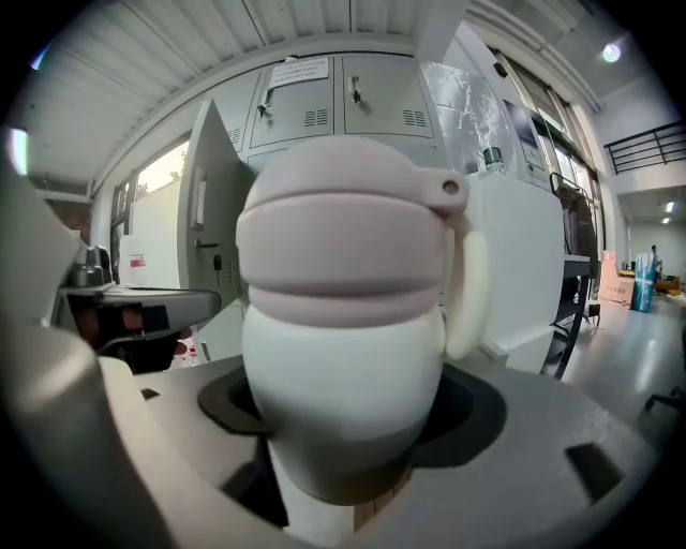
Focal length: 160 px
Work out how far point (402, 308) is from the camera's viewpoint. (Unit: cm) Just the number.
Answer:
5.5
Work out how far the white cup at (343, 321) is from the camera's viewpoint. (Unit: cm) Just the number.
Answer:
5.1
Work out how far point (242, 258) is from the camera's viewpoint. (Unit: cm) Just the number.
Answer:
6.5
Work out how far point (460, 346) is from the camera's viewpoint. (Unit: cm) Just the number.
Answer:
6.2
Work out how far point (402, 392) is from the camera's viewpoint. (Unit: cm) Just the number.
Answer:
5.2
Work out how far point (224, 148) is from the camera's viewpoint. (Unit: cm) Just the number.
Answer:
26.7
